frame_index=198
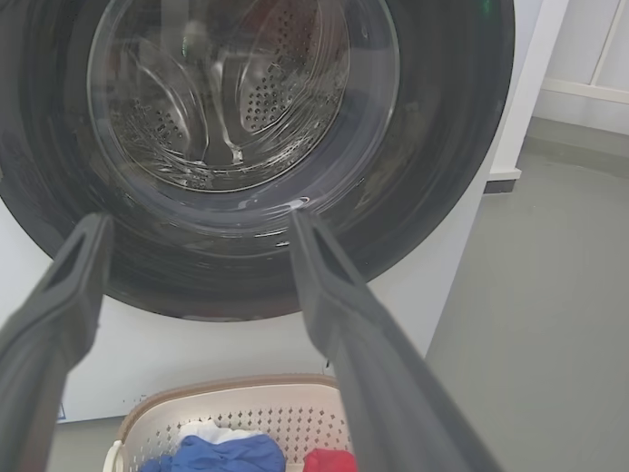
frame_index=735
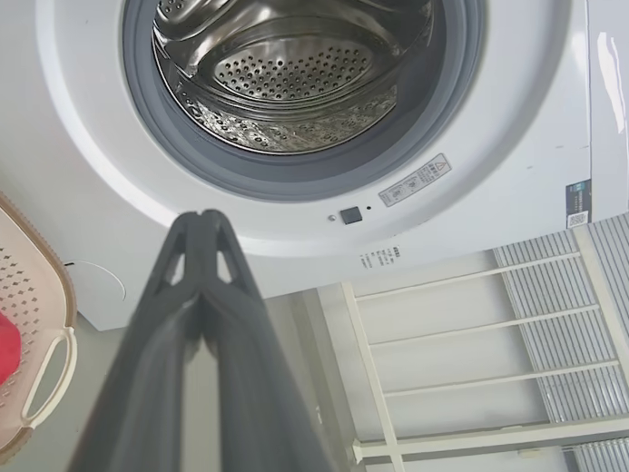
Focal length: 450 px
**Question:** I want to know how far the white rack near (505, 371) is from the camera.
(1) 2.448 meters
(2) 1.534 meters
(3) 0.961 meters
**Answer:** (1) 2.448 meters

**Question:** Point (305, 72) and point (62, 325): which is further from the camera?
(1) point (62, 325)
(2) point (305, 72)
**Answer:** (2) point (305, 72)

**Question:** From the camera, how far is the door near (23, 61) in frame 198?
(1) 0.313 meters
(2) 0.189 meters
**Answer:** (1) 0.313 meters

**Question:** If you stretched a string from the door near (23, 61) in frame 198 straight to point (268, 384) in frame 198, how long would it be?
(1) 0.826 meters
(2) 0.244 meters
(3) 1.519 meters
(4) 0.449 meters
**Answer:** (4) 0.449 meters

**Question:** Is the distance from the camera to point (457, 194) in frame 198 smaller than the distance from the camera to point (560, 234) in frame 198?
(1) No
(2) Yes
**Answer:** (2) Yes

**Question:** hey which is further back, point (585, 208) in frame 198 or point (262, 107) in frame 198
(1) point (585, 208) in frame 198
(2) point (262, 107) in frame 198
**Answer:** (1) point (585, 208) in frame 198

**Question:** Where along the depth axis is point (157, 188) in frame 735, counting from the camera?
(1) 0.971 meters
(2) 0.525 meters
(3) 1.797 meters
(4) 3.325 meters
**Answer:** (2) 0.525 meters

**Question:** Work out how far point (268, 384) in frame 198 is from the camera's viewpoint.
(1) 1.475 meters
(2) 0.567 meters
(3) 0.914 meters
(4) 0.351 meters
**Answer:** (2) 0.567 meters

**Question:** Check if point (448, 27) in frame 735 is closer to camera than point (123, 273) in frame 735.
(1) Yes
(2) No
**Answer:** (1) Yes

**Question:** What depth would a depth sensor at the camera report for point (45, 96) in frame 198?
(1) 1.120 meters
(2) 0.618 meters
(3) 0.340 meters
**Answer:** (3) 0.340 meters

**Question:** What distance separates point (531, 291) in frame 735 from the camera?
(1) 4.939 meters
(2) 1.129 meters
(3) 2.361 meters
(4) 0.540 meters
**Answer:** (3) 2.361 meters

